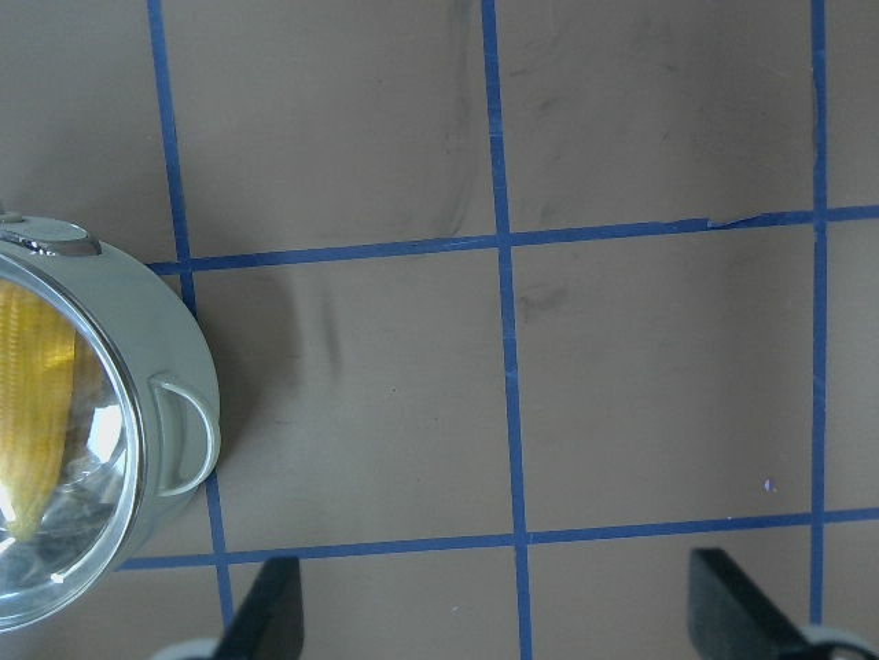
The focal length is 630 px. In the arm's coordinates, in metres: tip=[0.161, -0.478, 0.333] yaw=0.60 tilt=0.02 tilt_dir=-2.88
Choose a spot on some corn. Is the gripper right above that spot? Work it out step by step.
Corn: pixel (37, 340)
Going straight down, the gripper lands at: (469, 368)
Error right in the picture ≈ -0.274 m
Error up in the picture ≈ 0.036 m
Picture right, in the arm's axes = (cos(yaw), sin(yaw)) = (cos(0.60), sin(0.60)) = (0.825, 0.565)
Picture up, in the arm's axes = (-sin(yaw), cos(yaw)) = (-0.565, 0.825)
Move = error right · picture right + error up · picture up = -0.274 · (0.825, 0.565) + 0.036 · (-0.565, 0.825) = (-0.246, -0.125) m
Target = tip + move = (0.161, -0.478) + (-0.246, -0.125) = (-0.085, -0.603) m
Length of the move = √((-0.246)² + (-0.125)²) = 0.276 m
Lined up (within 0.02 m)? 0.276 ≥ 0.02, so no
